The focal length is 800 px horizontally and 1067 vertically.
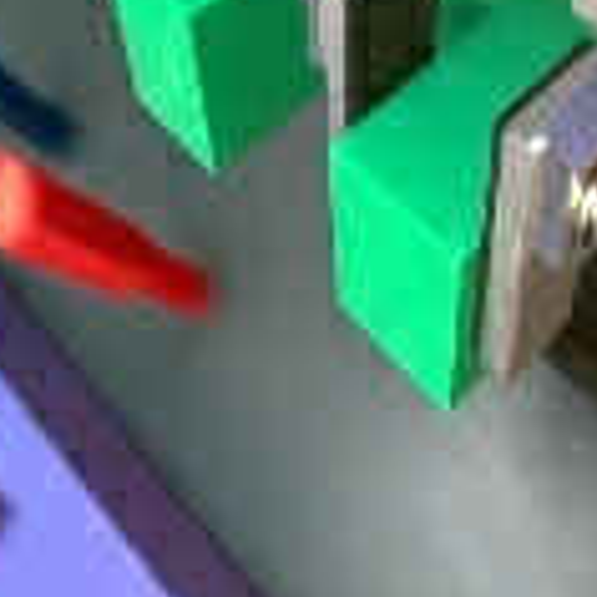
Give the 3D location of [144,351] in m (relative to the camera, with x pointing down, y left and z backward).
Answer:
(0.018, 0.064, -0.342)

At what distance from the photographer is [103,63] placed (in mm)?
372

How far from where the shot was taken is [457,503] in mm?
275

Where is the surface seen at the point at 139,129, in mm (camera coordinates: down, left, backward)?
(-54, 67, -359)

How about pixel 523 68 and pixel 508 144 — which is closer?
pixel 508 144

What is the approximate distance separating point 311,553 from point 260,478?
0.102 feet

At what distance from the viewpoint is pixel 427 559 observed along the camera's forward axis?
277 millimetres

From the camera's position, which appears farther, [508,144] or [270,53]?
[270,53]

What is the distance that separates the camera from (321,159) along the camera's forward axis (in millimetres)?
318

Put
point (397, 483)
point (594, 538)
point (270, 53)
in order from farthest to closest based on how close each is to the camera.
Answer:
1. point (397, 483)
2. point (594, 538)
3. point (270, 53)

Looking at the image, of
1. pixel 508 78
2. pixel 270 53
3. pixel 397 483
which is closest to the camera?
pixel 508 78

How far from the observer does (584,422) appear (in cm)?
25.9

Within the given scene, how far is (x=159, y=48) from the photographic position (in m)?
0.186

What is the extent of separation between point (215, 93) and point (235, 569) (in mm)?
171

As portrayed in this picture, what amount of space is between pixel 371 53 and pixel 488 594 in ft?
0.552

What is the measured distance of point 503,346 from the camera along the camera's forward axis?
13.2 centimetres

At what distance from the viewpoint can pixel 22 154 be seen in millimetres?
386

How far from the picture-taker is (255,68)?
0.609 ft

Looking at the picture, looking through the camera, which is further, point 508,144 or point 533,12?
point 533,12

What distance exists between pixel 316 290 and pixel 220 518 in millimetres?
78

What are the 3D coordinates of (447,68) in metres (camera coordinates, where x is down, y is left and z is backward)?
(-0.033, -0.029, -0.155)

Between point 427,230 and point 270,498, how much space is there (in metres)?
0.189

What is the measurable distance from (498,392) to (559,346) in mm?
54
